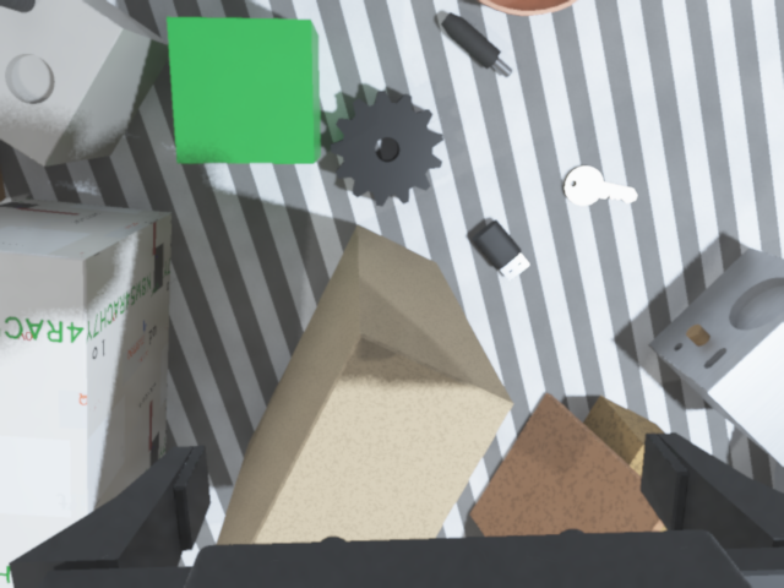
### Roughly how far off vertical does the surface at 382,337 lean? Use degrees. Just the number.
1

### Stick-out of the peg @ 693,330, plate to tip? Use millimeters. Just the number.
8

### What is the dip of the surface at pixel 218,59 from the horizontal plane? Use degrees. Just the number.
0

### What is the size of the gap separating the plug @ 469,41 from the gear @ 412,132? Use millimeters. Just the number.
34

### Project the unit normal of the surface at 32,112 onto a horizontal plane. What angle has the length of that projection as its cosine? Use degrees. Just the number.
90

